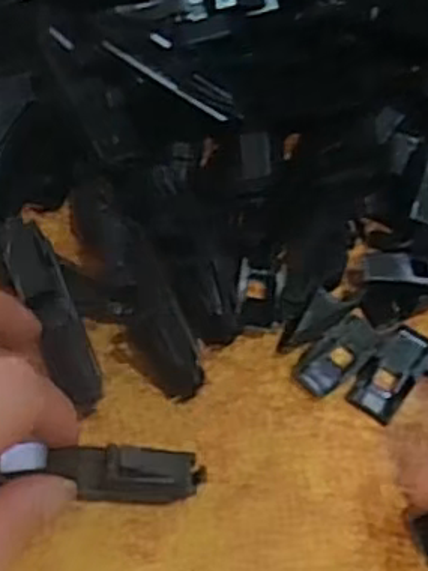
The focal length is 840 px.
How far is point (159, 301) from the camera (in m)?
0.321
